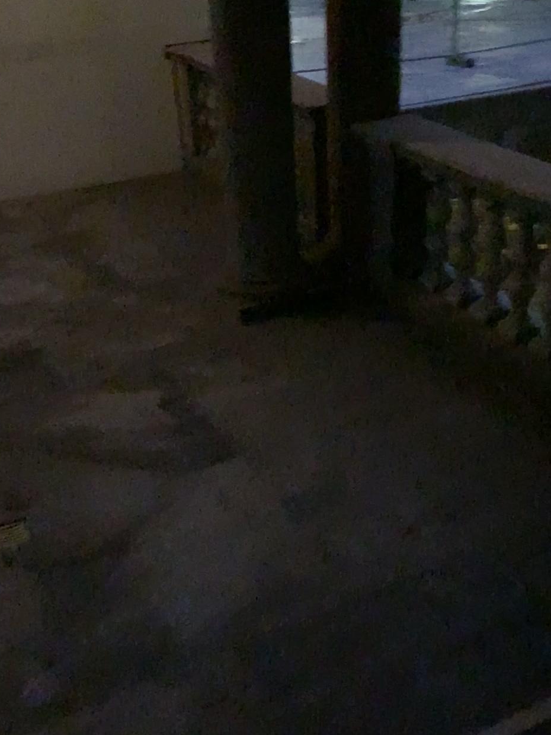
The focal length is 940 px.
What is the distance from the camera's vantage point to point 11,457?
415 cm

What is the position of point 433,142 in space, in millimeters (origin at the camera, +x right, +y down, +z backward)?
(785, -1117, -4608)

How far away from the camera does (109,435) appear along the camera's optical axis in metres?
4.27

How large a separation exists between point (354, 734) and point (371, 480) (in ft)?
4.15

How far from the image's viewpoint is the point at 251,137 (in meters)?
4.86

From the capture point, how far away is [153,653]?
3.09 m

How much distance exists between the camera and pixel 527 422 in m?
4.13

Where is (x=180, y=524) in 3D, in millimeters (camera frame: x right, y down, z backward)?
(-366, 606, -3689)

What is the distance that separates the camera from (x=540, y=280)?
4.17 meters

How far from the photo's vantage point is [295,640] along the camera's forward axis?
3114mm

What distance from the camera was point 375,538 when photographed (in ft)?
11.7

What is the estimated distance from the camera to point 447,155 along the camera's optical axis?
449 cm

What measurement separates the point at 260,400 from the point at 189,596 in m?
1.32

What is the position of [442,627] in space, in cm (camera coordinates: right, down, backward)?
(55, 86, -313)
